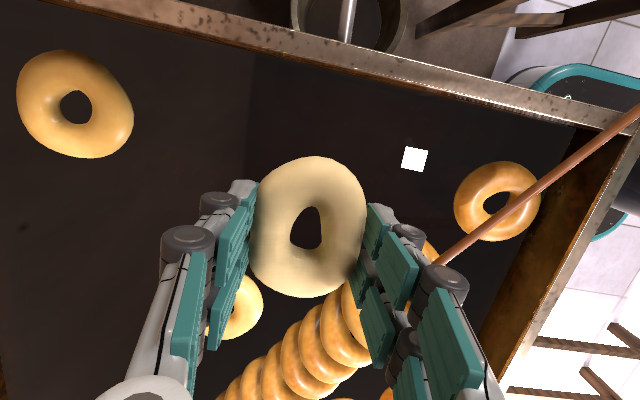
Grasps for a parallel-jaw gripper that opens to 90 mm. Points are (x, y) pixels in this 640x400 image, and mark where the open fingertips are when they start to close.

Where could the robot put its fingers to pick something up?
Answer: [[55, 41], [97, 164]]

